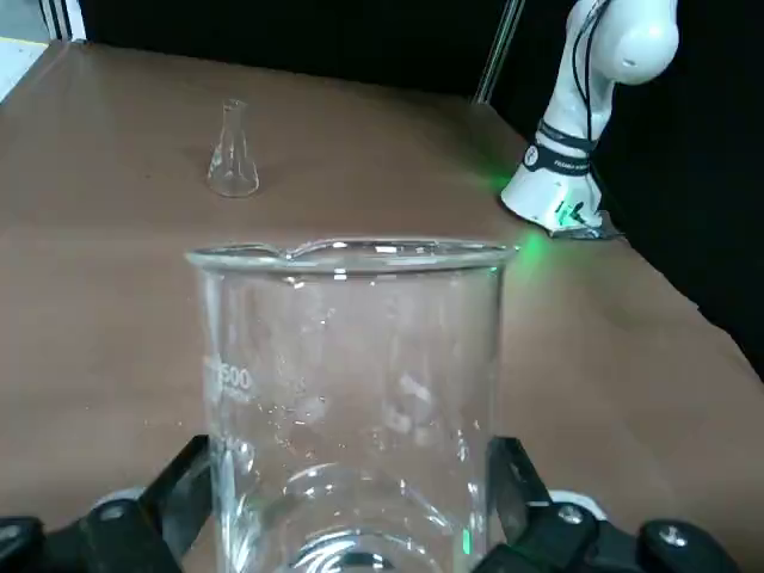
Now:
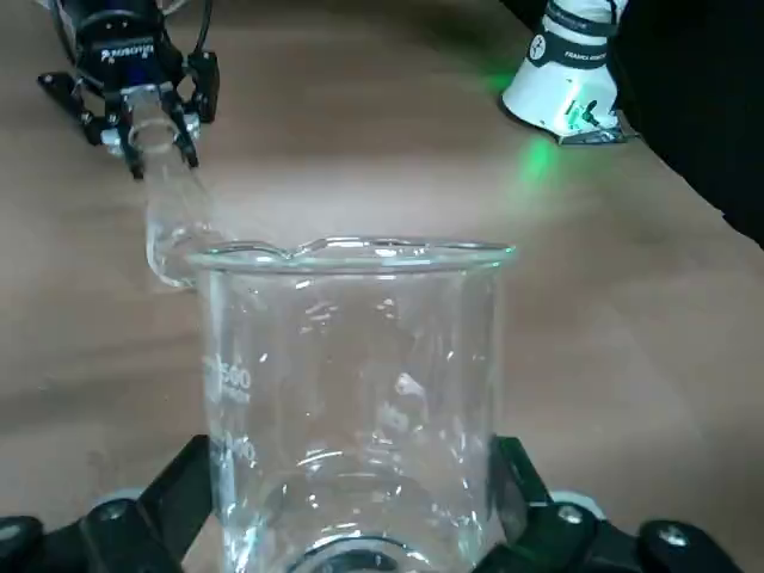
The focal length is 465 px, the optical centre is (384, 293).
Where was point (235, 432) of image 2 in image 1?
moved
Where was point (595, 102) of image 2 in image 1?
[581, 203]
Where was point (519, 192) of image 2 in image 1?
[514, 276]
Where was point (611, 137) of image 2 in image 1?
[597, 235]
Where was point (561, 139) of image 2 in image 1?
[552, 233]
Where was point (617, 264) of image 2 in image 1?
[602, 344]
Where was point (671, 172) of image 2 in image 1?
[651, 268]
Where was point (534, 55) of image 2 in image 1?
[528, 162]
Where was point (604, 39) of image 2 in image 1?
[586, 153]
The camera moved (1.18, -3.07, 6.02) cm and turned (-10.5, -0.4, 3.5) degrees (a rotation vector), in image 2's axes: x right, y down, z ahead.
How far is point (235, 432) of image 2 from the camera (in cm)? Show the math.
Same point in image 1: it moved, so can't triangulate
Depth ≈ 15.4 cm
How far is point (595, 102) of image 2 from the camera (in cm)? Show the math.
Same point in image 1: (581, 203)
Lens distortion: small
Without the rotation = (581, 203) rotated by (10.5, 0.4, -3.5) degrees = (587, 97)
Parallax in x = 587 - 595 = -8 px, too small to triangulate
Depth ≈ 80.8 cm
